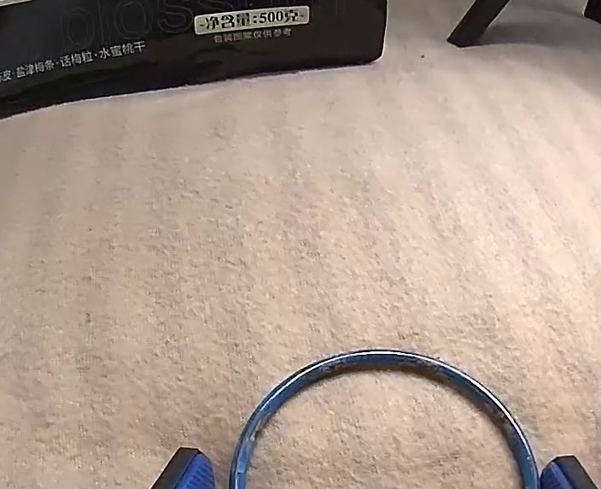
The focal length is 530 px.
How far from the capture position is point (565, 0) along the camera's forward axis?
30.4 centimetres

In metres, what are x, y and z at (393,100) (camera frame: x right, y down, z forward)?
(0.036, -0.059, 0.206)

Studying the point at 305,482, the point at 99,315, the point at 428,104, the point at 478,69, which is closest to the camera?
the point at 305,482

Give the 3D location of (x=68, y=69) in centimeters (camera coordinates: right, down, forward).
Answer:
(-10.3, -7.9, 20.8)

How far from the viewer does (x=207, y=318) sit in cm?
14.0

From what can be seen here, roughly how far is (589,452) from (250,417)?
0.086 meters

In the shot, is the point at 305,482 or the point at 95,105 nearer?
the point at 305,482

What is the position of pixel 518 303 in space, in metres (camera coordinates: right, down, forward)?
(0.062, 0.016, 0.142)

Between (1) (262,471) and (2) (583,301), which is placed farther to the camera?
(2) (583,301)

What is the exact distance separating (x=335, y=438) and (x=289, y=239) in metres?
0.062

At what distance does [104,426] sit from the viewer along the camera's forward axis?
12.0cm

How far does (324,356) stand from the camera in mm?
132

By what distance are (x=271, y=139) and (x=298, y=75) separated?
0.151 feet

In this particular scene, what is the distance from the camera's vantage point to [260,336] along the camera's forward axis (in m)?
0.136

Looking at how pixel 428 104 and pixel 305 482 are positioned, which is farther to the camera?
pixel 428 104

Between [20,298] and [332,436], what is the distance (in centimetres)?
10.2

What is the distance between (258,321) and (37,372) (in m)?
0.064

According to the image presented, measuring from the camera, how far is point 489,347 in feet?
0.435

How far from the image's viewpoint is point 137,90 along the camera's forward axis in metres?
0.216

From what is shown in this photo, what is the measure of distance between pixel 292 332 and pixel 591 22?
0.965 feet

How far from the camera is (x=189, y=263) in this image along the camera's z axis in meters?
0.152

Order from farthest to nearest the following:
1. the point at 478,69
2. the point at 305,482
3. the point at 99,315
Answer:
the point at 478,69 → the point at 99,315 → the point at 305,482

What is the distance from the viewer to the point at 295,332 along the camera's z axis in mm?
137
